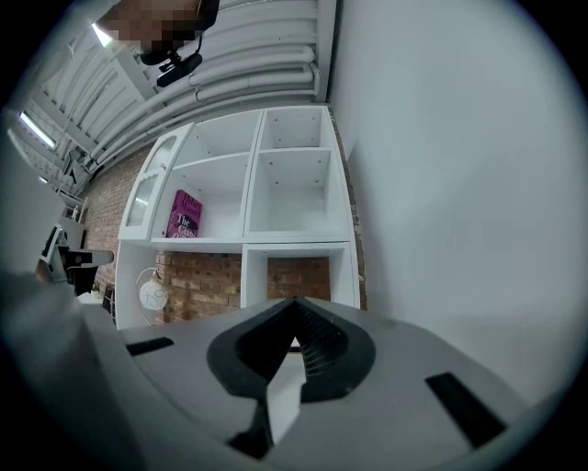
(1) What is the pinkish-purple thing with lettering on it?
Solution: A book
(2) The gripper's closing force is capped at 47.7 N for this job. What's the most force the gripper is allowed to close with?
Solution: 47.7 N
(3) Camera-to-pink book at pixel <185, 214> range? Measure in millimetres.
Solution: 543
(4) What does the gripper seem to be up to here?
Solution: It seems to be working at a white shelving unit, perhaps to handle something on its shelves.
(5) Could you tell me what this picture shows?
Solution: A wide-angle view from a gripper facing a mostly empty white shelving unit against a brick wall, with pipes and lights overhead.
